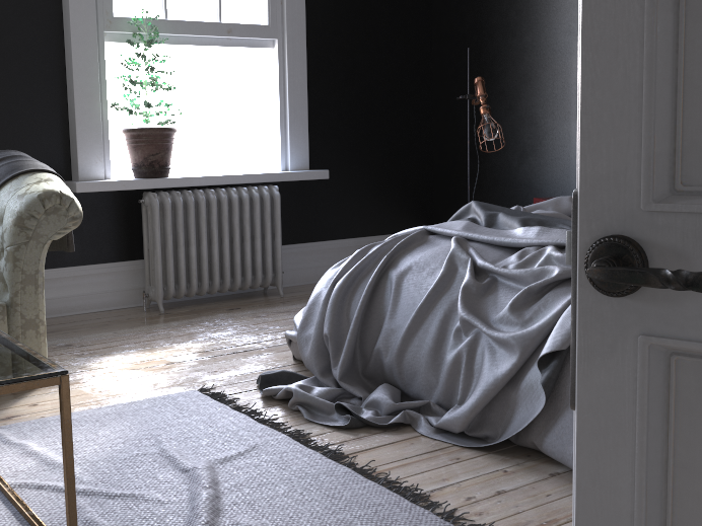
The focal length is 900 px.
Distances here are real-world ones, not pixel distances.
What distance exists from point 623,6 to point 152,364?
3.91m

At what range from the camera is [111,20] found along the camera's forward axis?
5.91m

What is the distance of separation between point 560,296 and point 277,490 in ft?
4.05

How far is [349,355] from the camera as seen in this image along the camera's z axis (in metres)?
3.95

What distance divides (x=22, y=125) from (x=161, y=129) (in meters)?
0.90

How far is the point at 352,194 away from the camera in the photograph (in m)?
7.39

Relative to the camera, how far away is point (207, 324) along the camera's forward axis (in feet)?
18.6

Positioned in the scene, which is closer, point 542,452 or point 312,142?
point 542,452

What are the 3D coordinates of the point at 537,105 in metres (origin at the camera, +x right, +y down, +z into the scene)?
(1.40, -1.19, 6.87)

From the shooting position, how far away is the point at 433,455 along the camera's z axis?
3309mm

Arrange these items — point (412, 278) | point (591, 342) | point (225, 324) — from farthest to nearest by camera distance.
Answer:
point (225, 324), point (412, 278), point (591, 342)

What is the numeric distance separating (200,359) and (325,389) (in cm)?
113

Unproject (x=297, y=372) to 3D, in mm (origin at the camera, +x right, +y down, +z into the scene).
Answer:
(-267, 546, 4490)

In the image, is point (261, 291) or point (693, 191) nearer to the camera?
point (693, 191)

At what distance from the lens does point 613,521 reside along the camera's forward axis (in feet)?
3.96

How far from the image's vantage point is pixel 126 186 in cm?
590

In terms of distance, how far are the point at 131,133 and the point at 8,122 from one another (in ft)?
2.58

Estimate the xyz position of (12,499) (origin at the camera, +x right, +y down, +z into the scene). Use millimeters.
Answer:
(-1088, 761, 2851)

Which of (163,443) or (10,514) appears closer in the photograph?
(10,514)

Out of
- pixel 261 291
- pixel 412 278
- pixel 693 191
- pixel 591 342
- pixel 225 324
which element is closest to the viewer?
pixel 693 191

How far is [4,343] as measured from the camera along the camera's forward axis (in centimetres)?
267

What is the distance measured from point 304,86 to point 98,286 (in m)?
2.17

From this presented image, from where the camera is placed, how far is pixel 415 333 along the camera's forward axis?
3.80 metres
